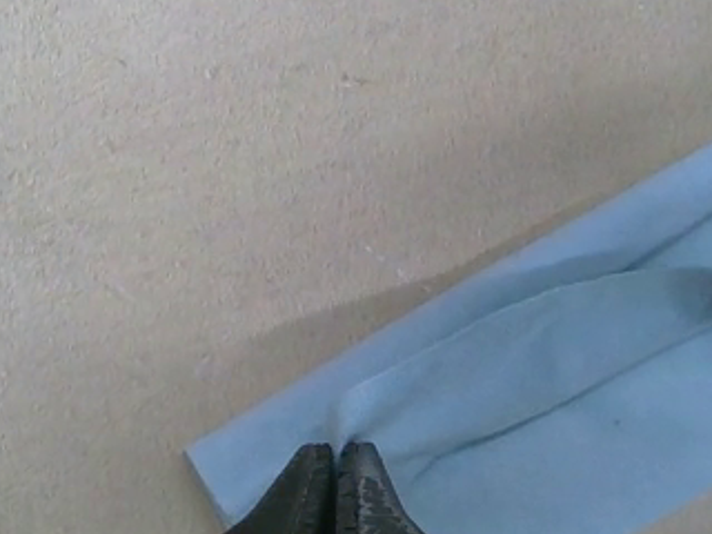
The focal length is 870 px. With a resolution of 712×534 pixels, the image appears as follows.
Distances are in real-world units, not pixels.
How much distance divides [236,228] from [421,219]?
0.124 feet

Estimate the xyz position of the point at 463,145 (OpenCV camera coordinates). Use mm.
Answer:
(23, -25, 182)

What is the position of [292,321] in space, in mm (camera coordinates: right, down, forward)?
(-12, 11, 172)

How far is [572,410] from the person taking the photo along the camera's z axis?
185 mm

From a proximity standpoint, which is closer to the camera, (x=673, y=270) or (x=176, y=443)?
(x=176, y=443)

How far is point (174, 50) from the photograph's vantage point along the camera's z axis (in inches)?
6.65

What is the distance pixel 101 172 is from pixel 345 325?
55 millimetres

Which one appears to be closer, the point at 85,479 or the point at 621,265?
the point at 85,479

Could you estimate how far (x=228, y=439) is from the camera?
0.167 metres

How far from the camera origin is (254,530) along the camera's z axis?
103 millimetres

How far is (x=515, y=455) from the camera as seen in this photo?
18.2 cm

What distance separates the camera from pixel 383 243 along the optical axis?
0.177 m

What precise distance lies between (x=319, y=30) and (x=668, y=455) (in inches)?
4.71

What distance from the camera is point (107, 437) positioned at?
16.3cm

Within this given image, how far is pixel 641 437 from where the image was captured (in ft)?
0.621

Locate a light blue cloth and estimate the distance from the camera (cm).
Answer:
[552, 421], 18.4 cm

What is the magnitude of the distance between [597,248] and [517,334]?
0.028 m
